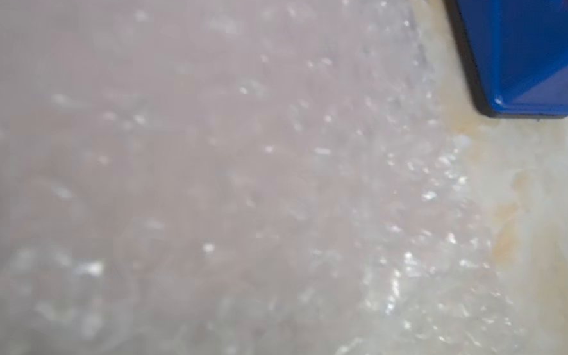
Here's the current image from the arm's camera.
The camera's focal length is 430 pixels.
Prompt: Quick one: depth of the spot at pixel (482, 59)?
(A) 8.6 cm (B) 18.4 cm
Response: B

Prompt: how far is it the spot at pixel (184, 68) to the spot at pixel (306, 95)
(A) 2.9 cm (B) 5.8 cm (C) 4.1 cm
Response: C

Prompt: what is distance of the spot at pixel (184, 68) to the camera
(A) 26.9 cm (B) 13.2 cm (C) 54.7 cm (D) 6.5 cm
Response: B

